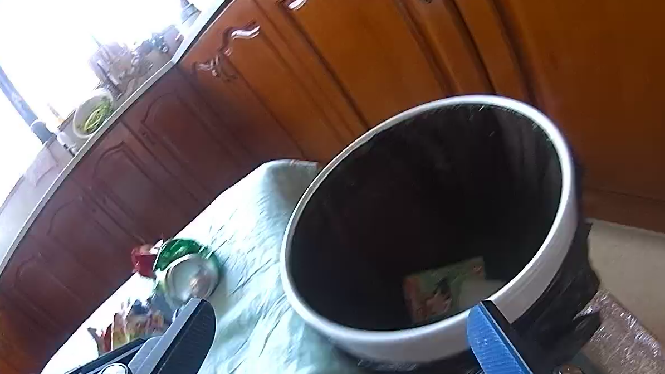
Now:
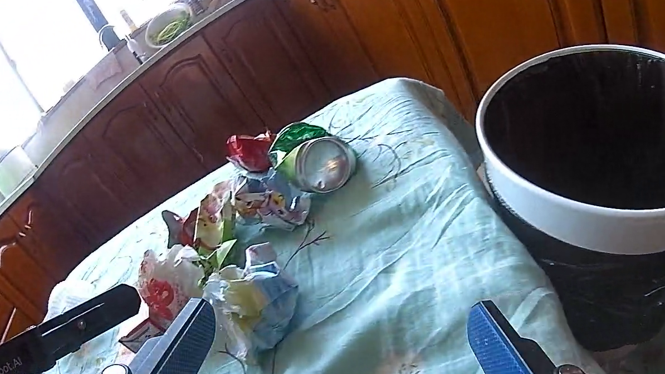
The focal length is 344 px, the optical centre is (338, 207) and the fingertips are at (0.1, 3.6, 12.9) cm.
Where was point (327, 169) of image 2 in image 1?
[191, 286]
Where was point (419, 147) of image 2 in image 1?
[261, 253]
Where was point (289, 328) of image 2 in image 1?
out of view
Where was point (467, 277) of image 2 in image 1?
out of view
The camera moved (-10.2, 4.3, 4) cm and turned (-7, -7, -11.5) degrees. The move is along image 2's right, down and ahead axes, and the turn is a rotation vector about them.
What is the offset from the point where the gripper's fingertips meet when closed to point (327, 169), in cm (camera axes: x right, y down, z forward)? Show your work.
Same point in image 1: (191, 286)
Lens distortion: too large to triangulate
Estimated depth ≈ 29.2 cm
Right of the camera = (x − centre x) × depth ÷ focal length = (327 − 338) × 29.2 ÷ 344 = -0.9 cm
Down from the camera = (y − centre y) × depth ÷ focal length = (169 − 207) × 29.2 ÷ 344 = -3.2 cm
Offset = (right, down, depth) − fingertips = (-0.9, -3.2, 29.2) − (0.1, 3.6, 12.9) = (-1.0, -6.8, 16.3) cm
Between the fingers? no
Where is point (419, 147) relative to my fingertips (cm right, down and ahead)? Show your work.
Same point in image 1: (261, 253)
Lens distortion: small
Corrected for the turn = (261, 253) rotated by (7, 7, 11.5) degrees = (301, 199)
Shift in x = 301 − 419 = -118 px
Pixels from centre = 301 − 338 = -37 px
Depth = (focal length × move right − pixels from centre × move ahead) ÷ shift = (344 × (-10.2) − (-37) × 4) ÷ (-118) = (-3508.8 − (-148)) ÷ (-118) = -3360.8 ÷ (-118) = 28.5 cm
Right of the camera ≈ 6.8 cm
Down from the camera ≈ -5.1 cm
Offset = (right, down, depth) − fingertips = (6.8, -5.1, 28.5) − (0.1, 3.6, 12.9) = (6.7, -8.7, 15.6) cm
Between the fingers? no
